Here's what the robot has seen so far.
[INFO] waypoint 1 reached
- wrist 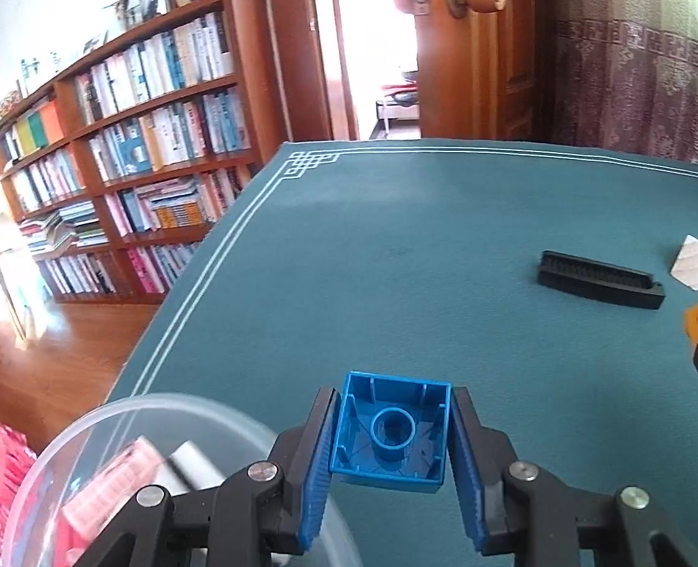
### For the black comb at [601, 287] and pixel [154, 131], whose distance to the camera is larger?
pixel [154, 131]

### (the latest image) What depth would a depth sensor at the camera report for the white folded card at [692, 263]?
22.1 centimeters

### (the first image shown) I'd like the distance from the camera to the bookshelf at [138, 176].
121.3 centimeters

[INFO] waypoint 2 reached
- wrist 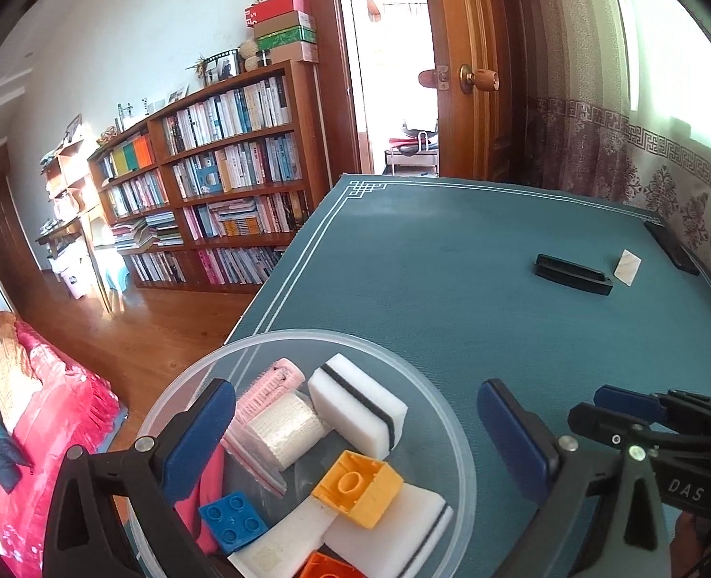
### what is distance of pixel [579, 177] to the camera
52.2 centimeters

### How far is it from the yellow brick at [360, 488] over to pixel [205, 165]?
145.1 centimeters

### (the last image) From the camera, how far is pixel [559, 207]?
41.5 centimeters

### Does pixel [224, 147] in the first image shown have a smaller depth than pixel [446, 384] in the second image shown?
nope

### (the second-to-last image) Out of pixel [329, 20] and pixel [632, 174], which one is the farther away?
pixel [329, 20]

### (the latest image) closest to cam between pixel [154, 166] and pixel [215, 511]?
pixel [215, 511]

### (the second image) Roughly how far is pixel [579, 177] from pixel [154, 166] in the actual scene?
175.6 centimeters

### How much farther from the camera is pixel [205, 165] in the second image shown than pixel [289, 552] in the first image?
110.4 centimeters

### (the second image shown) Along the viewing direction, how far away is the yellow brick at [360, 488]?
11.1 centimeters

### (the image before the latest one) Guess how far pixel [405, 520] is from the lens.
15.4 centimeters

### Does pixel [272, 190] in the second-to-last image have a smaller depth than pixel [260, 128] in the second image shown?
yep

